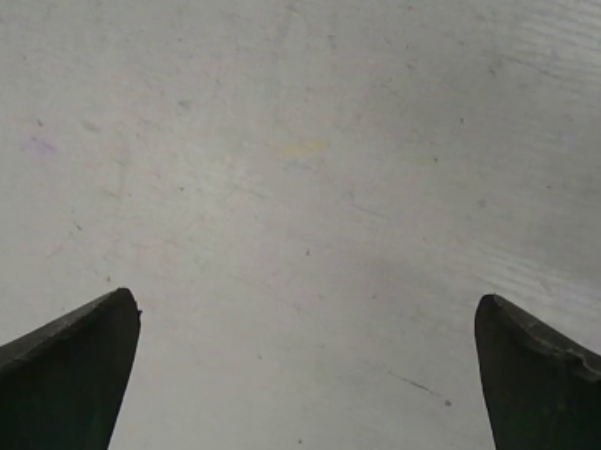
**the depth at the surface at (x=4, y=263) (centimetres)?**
About 37.5 cm

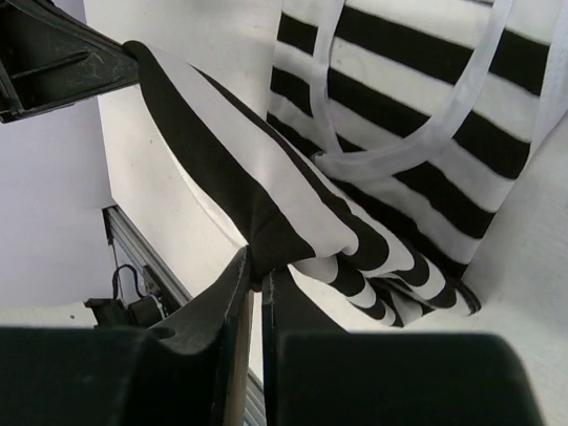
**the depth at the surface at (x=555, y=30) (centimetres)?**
About 16.8 cm

